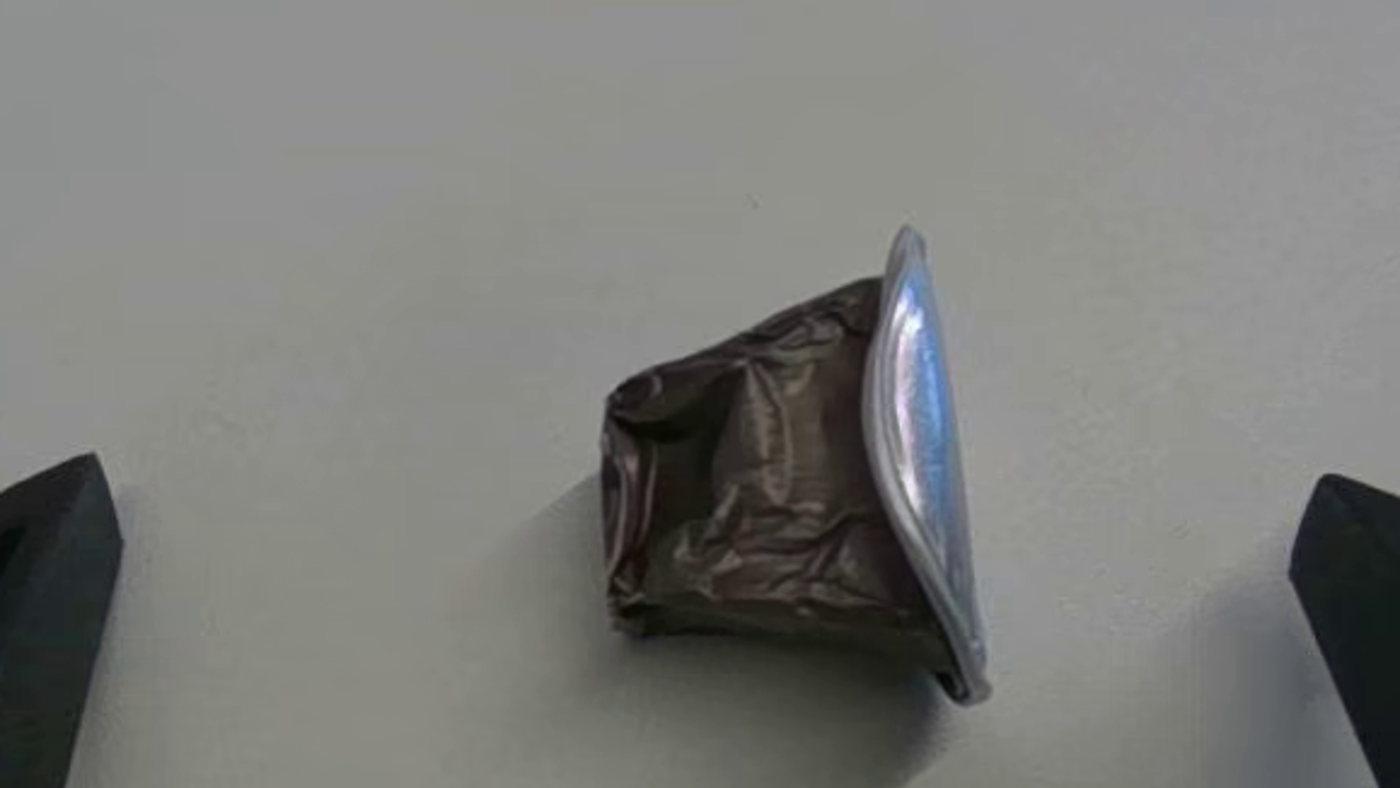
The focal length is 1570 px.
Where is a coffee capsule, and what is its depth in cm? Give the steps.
Location: (794, 479)
Endpoints: (601, 512), (961, 464)
Size in pixels = sqrt((961 - 601)^2 + (512 - 464)^2) = 363 px
True size: about 2.7 cm
Distance from the camera = focal length * true size / size in pixels = 1570 * 2.7 / 363 = 11.7 cm
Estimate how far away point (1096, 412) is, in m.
0.137
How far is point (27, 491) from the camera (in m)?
0.109
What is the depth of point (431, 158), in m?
0.139
